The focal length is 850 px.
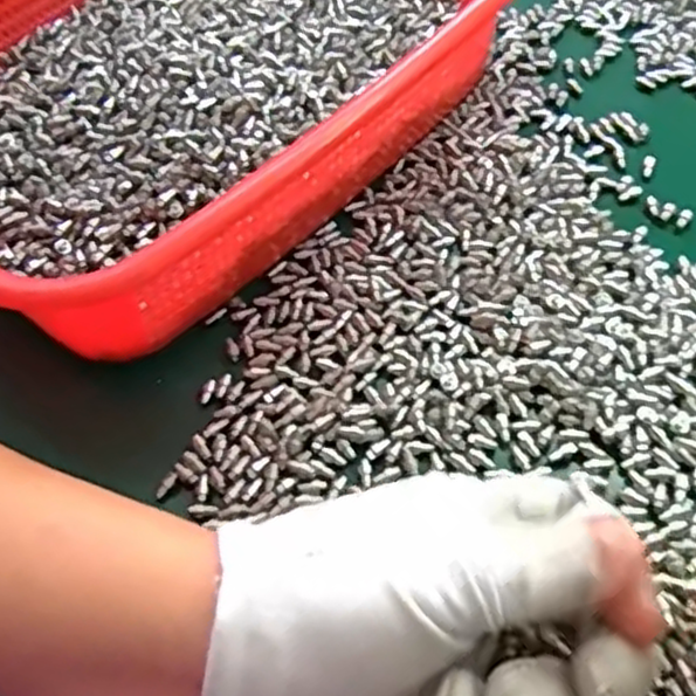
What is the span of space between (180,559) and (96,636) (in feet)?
0.096

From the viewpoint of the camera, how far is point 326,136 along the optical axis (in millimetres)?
293

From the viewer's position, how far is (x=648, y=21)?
0.419 meters

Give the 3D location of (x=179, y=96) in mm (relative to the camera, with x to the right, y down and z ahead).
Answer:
(-72, -107, 350)

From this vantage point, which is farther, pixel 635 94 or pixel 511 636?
pixel 635 94

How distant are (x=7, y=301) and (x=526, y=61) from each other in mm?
276

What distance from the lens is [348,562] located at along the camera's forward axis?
212mm

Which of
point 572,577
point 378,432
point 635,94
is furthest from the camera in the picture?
point 635,94

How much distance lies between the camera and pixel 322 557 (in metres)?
0.215

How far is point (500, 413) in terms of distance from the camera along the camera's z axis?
1.006ft

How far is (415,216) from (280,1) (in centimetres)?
14.3

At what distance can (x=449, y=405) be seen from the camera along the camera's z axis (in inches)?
12.14

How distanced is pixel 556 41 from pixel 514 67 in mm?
32

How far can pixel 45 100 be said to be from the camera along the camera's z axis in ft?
1.182

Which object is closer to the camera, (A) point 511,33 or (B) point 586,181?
(B) point 586,181

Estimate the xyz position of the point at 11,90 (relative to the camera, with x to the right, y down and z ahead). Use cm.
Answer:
(-15.0, -11.5, 36.5)

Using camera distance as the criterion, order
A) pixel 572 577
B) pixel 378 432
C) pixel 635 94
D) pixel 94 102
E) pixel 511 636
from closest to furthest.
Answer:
pixel 572 577, pixel 511 636, pixel 378 432, pixel 94 102, pixel 635 94

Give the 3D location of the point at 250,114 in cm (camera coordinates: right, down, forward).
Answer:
(-4.1, -9.9, 34.9)

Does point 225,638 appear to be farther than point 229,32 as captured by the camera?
No

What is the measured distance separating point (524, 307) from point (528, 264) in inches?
0.88

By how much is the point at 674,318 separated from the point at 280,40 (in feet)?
0.697

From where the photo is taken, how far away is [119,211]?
32.8cm

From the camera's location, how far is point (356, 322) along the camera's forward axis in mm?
332
